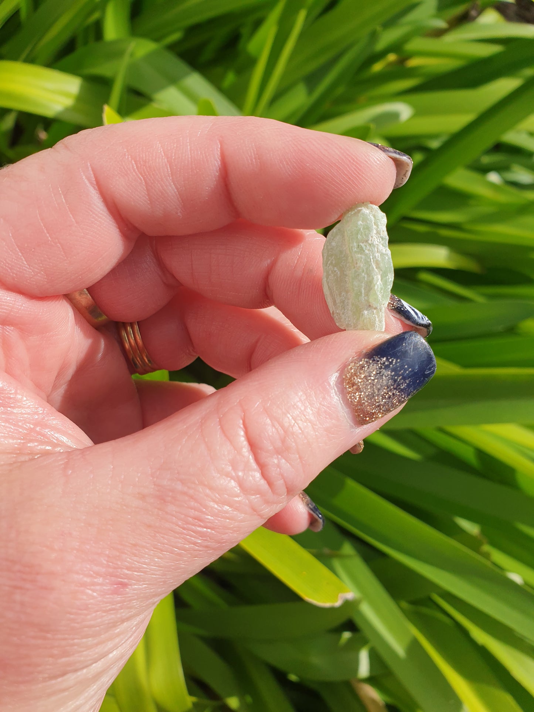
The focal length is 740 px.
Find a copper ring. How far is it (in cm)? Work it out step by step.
Pixel: (135, 347)
Edges: (122, 321), (146, 372)
Span in pixels = √((146 - 122)² + (372 - 321)²) = 56 px
Real span ≈ 1.3 cm
Depth = focal length · real span / span in pixels = 740 · 1.3 / 56 = 17.2 cm
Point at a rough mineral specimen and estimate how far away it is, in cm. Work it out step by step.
Pixel: (358, 268)
Edges: (357, 328), (361, 203)
Span in pixels = √((361 - 357)² + (328 - 203)²) = 125 px
Real span ≈ 2.4 cm
Depth = focal length · real span / span in pixels = 740 · 2.4 / 125 = 14.2 cm
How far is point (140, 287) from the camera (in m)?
0.165
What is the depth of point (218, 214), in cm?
15.5
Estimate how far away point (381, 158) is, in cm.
14.0
